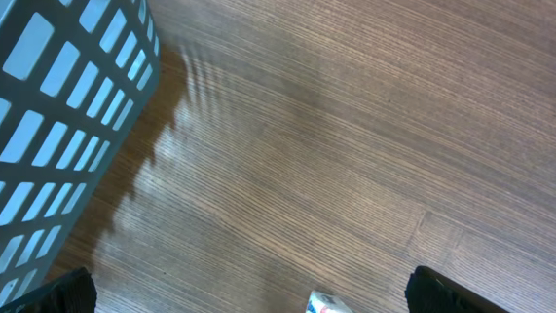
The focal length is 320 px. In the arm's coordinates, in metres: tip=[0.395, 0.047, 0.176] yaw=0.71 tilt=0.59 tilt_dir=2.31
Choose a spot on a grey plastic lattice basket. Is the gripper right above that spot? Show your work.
Grey plastic lattice basket: at (50, 64)
Spot straight below the gripper: (254, 238)
Gap right in the image ≈ -0.091 m
Gap up in the image ≈ 0.086 m
Image right, in the arm's axes = (cos(yaw), sin(yaw)) = (cos(0.71), sin(0.71)) = (0.758, 0.652)
Image up, in the arm's axes = (-sin(yaw), cos(yaw)) = (-0.652, 0.758)
Move = gap right * image right + gap up * image up = -0.091 * (0.758, 0.652) + 0.086 * (-0.652, 0.758) = (-0.125, 0.006) m
New position = tip + move = (0.395, 0.047) + (-0.125, 0.006) = (0.270, 0.053) m
Length of the move = sqrt((-0.125)^2 + 0.006^2) = 0.125 m
Lined up (within 0.02 m)? 0.125 >= 0.02, so no
